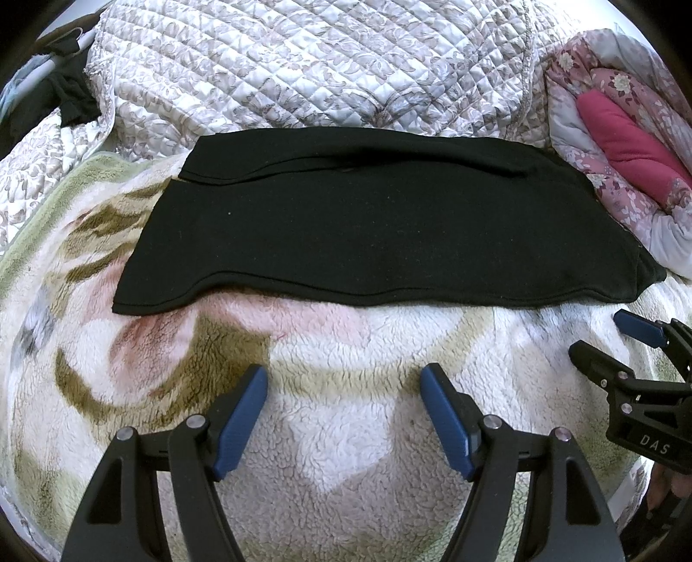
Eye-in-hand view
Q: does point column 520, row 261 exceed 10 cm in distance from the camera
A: Yes
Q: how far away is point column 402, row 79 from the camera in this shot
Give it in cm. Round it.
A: ~30 cm
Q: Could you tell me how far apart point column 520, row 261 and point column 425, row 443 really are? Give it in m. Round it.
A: ~0.14 m
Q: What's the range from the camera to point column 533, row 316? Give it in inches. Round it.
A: ~5 in
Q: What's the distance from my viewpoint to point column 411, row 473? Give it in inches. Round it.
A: ~3 in
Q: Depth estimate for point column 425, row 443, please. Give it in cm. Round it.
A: ~10 cm
